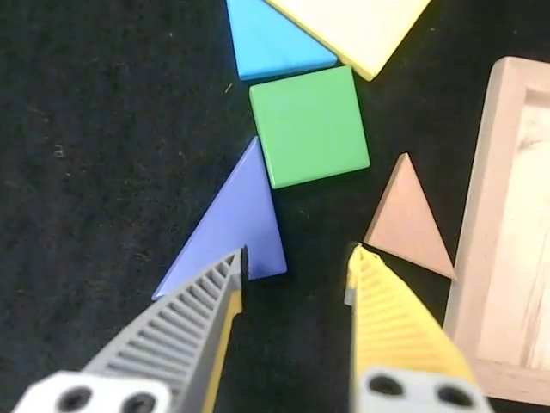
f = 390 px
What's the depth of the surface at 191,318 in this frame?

95 millimetres.

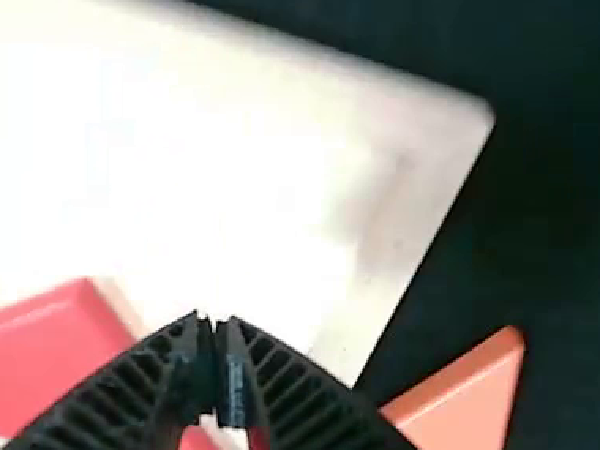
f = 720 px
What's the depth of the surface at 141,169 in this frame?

136 millimetres.

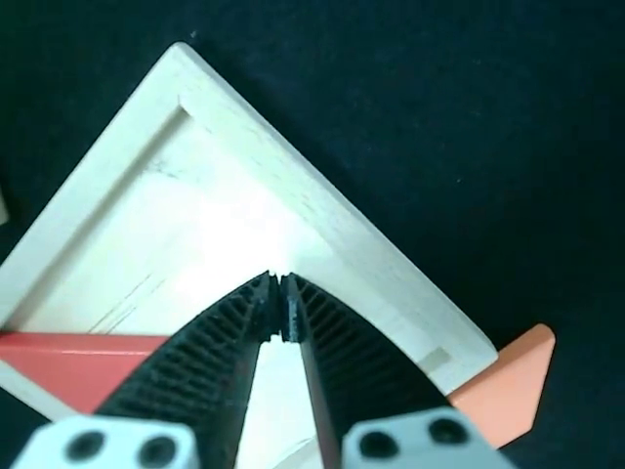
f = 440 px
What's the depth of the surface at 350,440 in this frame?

74 millimetres.

